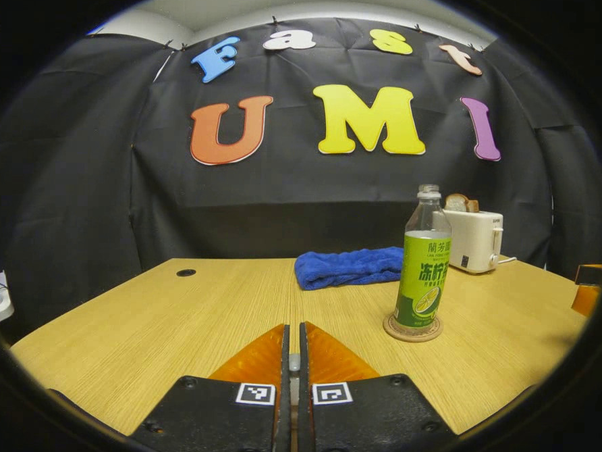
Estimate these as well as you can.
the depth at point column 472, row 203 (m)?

0.401 m

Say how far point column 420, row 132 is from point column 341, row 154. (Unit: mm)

279 mm

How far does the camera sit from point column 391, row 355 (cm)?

18.4 cm

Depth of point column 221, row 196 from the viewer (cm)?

62.3 cm

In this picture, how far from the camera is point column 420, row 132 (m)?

0.540 m

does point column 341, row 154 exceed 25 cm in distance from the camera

yep

